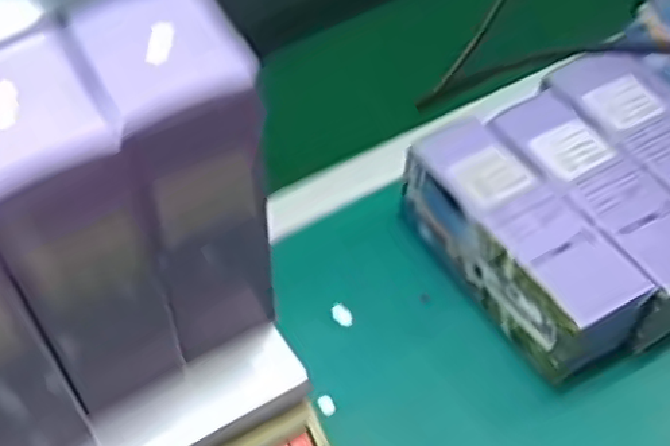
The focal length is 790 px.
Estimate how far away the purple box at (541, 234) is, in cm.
59.1
